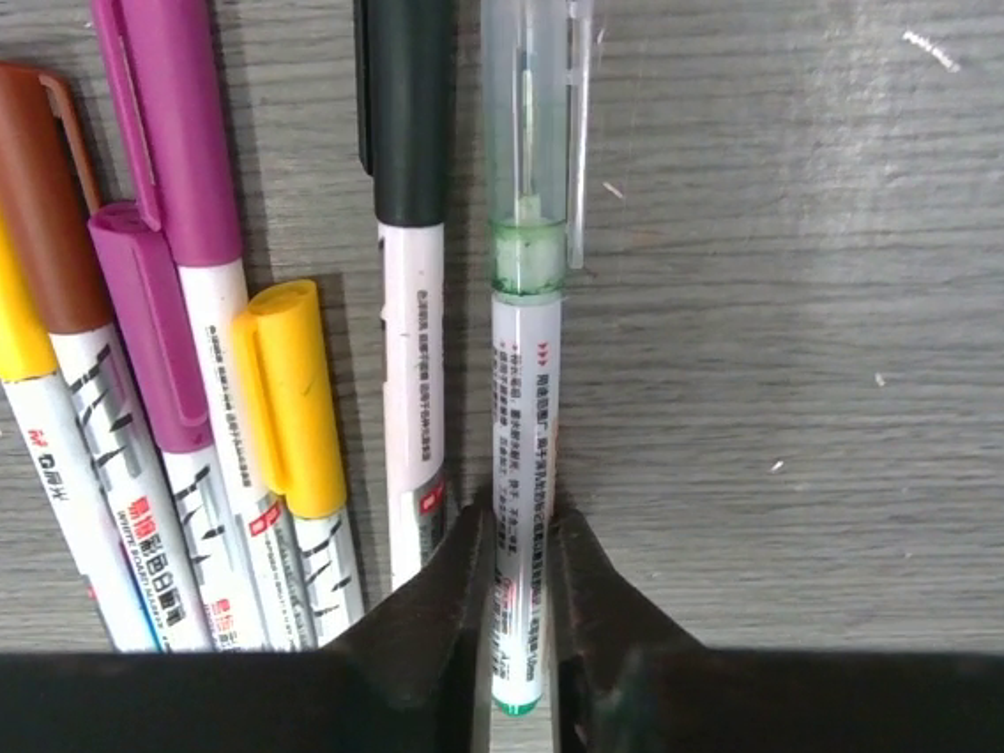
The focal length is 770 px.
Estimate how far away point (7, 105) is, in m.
0.109
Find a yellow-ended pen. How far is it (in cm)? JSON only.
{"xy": [276, 331], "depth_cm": 12.2}
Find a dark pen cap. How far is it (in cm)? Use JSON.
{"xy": [16, 106], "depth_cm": 11.0}
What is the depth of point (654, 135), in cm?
11.6
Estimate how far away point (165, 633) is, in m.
0.156
